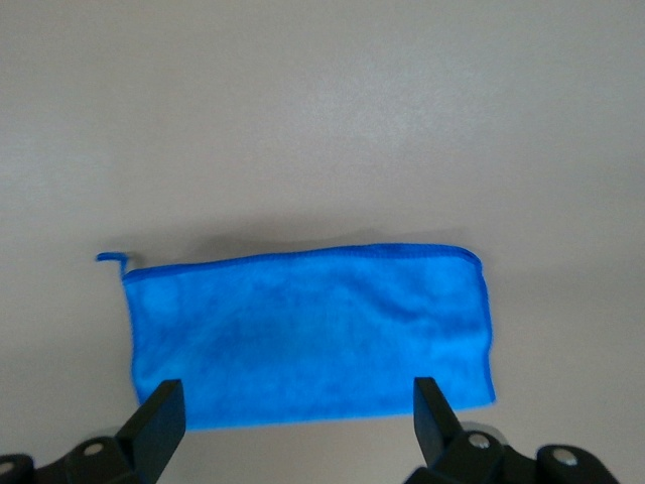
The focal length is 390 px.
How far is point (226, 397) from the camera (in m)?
0.323
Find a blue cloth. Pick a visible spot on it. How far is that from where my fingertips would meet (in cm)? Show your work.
Where the fingertips would meet: at (299, 385), depth ≈ 16.4 cm
Blue cloth: at (314, 335), depth ≈ 31.7 cm
Ahead = object depth - fingertip depth = 31.7 - 16.4 = 15.3 cm
Right of the fingertips ≈ 0.3 cm
Down from the fingertips ≈ 1.5 cm
Total distance = √(ahead² + right² + down²) = √(15.3² + 0.3² + 1.5²) = 15.4 cm
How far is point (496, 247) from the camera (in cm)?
30.8
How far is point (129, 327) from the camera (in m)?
0.324
